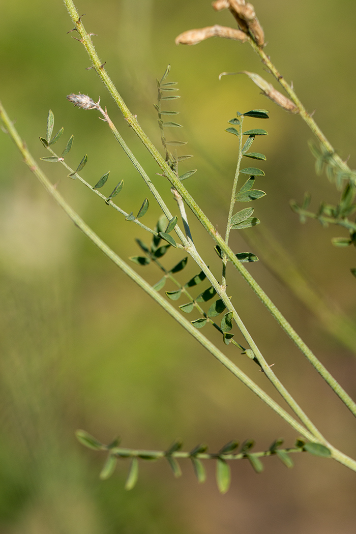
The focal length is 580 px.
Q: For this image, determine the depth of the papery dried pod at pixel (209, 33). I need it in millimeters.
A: roughly 134 mm
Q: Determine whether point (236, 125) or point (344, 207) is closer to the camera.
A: point (344, 207)
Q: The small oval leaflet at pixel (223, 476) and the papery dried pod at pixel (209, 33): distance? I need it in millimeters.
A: roughly 106 mm
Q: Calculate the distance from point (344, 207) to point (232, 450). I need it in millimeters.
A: roughly 65 mm
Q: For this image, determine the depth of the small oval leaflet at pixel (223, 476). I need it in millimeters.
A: roughly 142 mm
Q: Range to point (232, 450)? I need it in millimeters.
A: roughly 143 mm
